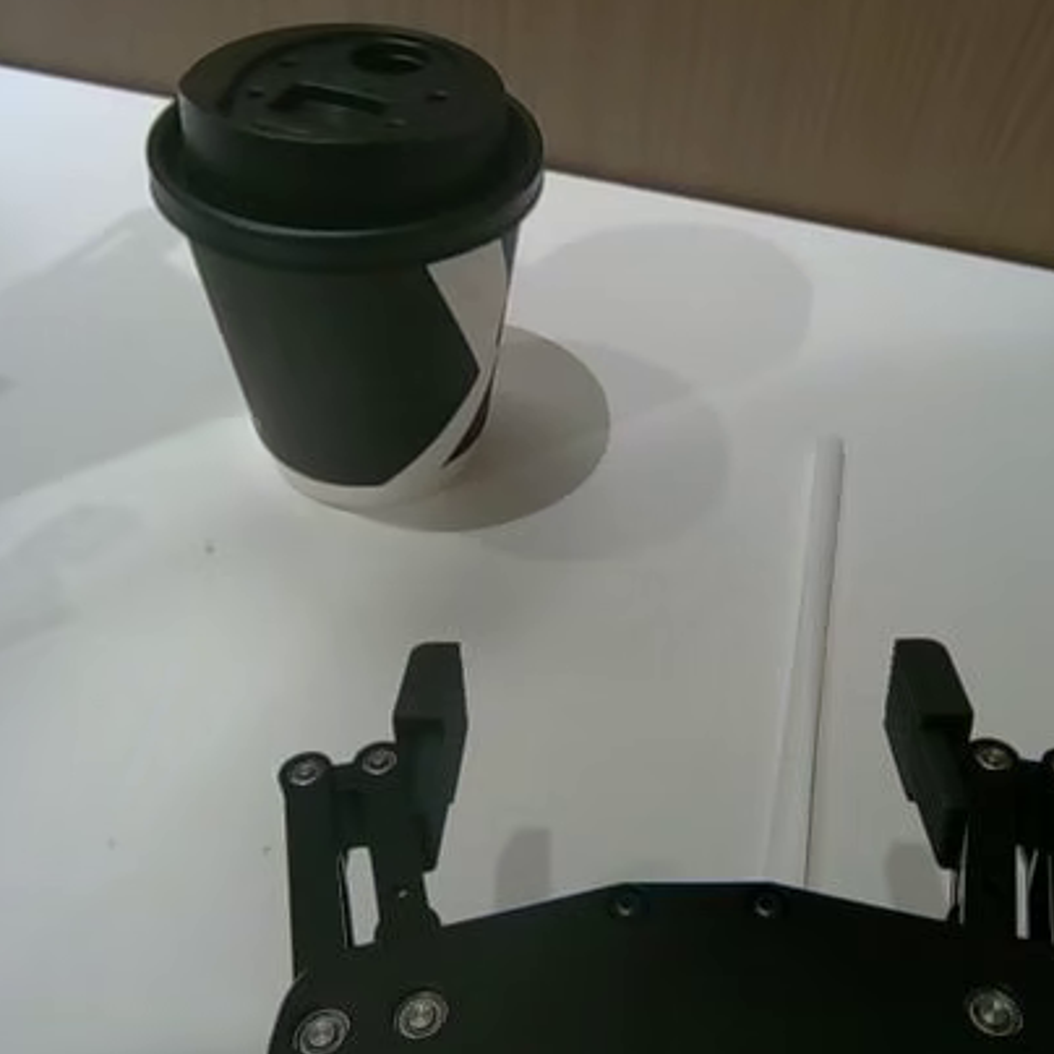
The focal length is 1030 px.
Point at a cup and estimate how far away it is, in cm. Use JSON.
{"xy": [350, 170], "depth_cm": 21.0}
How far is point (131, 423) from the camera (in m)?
0.303
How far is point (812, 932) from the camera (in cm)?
10.9
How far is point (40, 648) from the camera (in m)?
0.243
